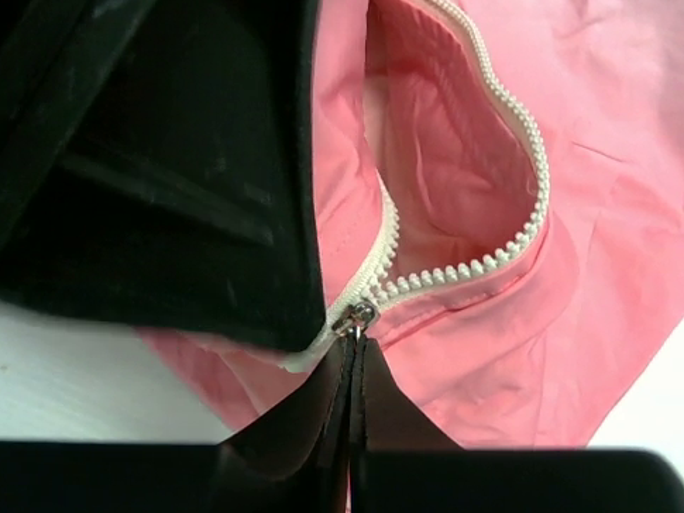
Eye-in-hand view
Between the small metal zipper slider seen at (356, 319) and the black housing seen at (141, 126), the one that comes first in depth is the black housing.
The camera depth at the white zipper teeth seen at (542, 174) is 16.7 cm.
The coral-pink jacket seen at (633, 72) lies at roughly 29.4 cm from the camera.
The distance from the camera to the spot at pixel (227, 361) comes out to 25.2 cm.
